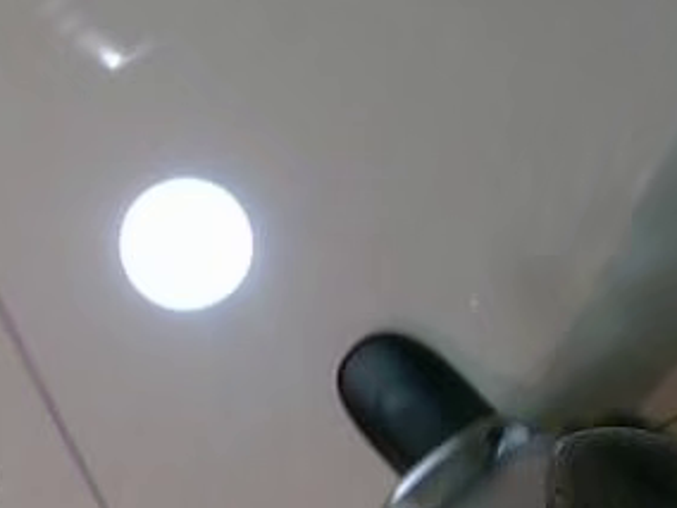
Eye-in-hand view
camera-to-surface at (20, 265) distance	65.6 cm.
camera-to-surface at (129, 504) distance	65.8 cm.
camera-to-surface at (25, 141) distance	65.2 cm.
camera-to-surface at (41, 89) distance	65.0 cm.
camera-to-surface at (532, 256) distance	63.7 cm.
